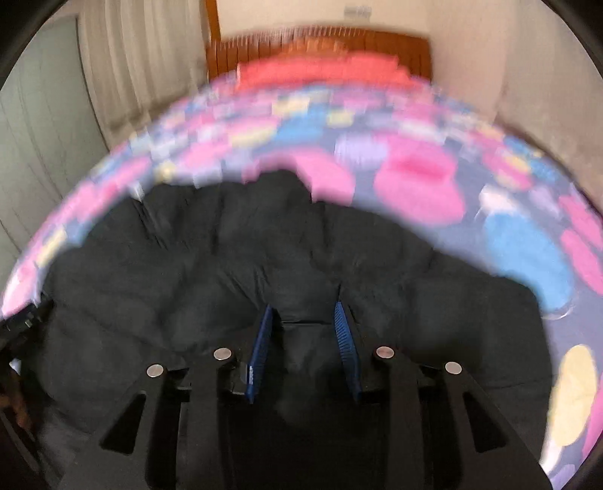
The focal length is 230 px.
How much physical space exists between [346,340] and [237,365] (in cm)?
4.6

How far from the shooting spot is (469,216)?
0.211m

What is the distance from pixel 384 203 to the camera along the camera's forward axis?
231 mm

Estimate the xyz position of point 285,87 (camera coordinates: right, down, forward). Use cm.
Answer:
(-8.3, -71.9, 81.6)

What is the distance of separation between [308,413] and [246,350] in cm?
5.1

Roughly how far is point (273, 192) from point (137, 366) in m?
0.179

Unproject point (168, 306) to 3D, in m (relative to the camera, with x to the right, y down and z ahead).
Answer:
(-0.095, 0.037, 0.138)

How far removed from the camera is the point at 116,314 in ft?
0.437

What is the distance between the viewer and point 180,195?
216 mm

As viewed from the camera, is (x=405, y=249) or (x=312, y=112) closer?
(x=405, y=249)

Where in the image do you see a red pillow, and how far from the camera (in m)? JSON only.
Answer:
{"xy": [320, 72], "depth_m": 0.796}

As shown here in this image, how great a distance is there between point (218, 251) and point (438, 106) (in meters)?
0.833

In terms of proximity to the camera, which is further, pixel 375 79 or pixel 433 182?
pixel 375 79

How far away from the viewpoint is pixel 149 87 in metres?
1.075

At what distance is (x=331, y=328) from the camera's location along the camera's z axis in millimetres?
126

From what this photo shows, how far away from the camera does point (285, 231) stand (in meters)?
0.178

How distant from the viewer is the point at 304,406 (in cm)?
9.8

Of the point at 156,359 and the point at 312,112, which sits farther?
the point at 312,112
